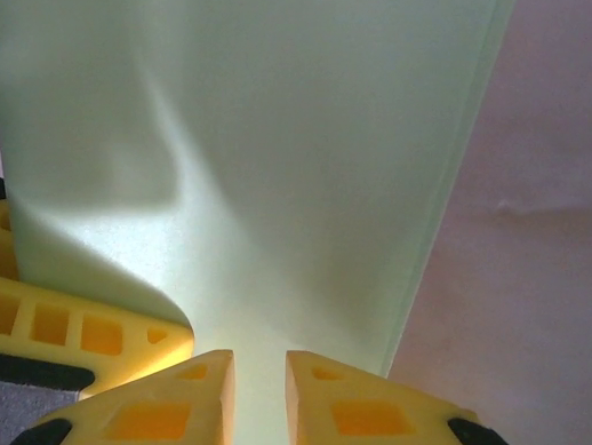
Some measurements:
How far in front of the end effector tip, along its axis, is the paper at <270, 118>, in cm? 1.6
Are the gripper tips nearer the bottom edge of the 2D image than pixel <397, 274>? yes
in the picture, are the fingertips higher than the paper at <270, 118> no
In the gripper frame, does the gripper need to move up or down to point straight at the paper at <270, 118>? up
